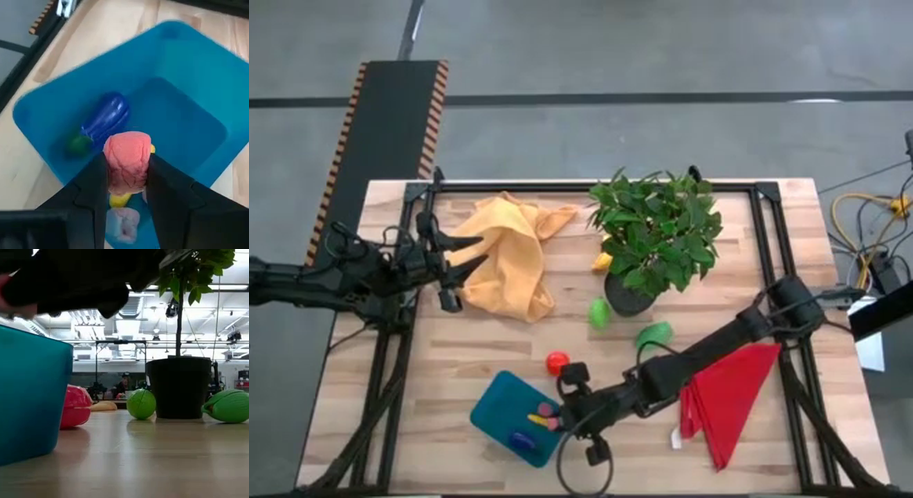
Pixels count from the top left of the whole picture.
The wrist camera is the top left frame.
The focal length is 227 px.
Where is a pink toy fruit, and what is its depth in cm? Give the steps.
Location: (127, 160)
Edges: (126, 132), (134, 193)
Size in pixels = √((134 - 126)² + (193 - 132)²) = 62 px
Real size ≈ 2.8 cm
Distance = focal length · real size / size in pixels = 227 · 2.8 / 62 = 10.3 cm
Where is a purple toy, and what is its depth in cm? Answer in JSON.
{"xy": [105, 115], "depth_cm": 19.7}
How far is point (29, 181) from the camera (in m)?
0.193
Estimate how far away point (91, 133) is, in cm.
19.1
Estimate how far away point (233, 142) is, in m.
0.208
